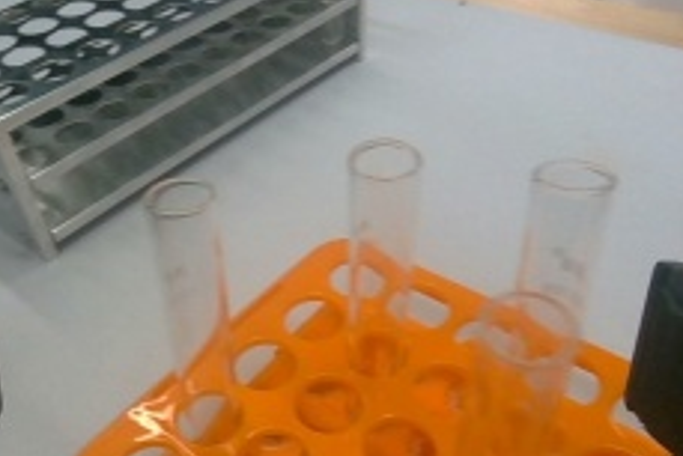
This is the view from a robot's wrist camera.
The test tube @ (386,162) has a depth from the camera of 0.14 metres.
